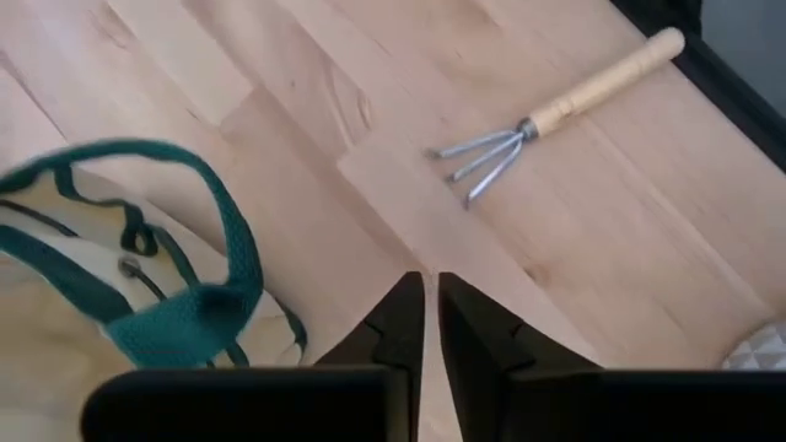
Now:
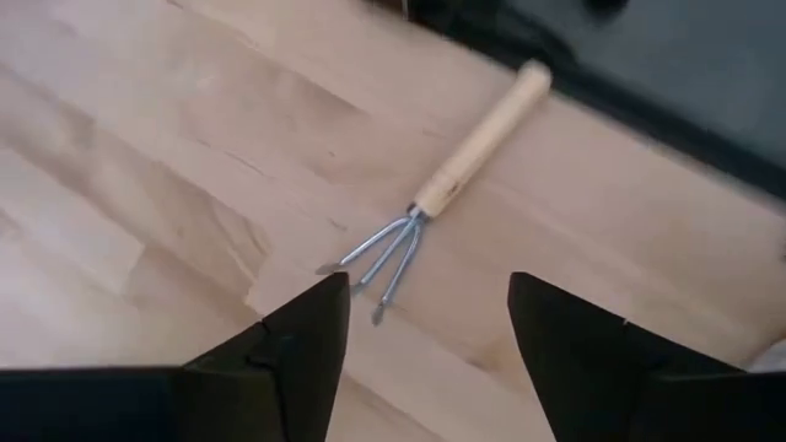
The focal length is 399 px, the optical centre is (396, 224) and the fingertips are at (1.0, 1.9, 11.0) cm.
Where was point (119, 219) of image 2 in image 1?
[235, 57]
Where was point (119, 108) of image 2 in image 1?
out of view
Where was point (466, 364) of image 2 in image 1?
[521, 270]
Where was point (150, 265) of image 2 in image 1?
[255, 108]
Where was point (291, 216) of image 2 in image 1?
[404, 101]
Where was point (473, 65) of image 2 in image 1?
[611, 18]
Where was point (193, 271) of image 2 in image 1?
[294, 125]
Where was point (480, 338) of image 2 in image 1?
[541, 254]
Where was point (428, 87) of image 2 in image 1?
[566, 24]
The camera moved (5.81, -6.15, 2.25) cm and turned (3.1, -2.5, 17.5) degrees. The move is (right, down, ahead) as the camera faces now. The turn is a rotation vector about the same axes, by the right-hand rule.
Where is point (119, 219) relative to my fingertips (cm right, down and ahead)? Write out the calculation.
Match in image 1: (235, 57)
Lens distortion: small
Corrected for the turn = (235, 57) rotated by (-3.1, 2.5, -17.5) degrees = (219, 135)
Parallax in x = 219 - 119 = 100 px
Pixels from centre = 219 - 396 = -177 px
Depth = (focal length · move right - pixels from centre · move ahead) / parallax = (399 · 5.81 - (-177) · 2.25) / 100 = (2318.19 - (-398.25)) / 100 = 2716.44 / 100 = 27.2 cm
Right of the camera ≈ -19.1 cm
Down from the camera ≈ -0.4 cm
From the fingertips = (right, down, depth) - fingertips = (-19.1, -0.4, 27.2) - (1.0, 1.9, 11.0) = (-20.1, -2.3, 16.2) cm
Would the fingertips close on that exact spot? no
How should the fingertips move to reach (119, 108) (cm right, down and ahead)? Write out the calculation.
Match in image 1: out of view, so can't triangulate
Depth by eye ≈ 26.5 cm
Right of the camera ≈ -18.6 cm
Down from the camera ≈ -7.8 cm
From the fingertips = (right, down, depth) - fingertips = (-18.6, -7.8, 26.5) - (1.0, 1.9, 11.0) = (-19.6, -9.7, 15.5) cm
Would the fingertips close on that exact spot? no
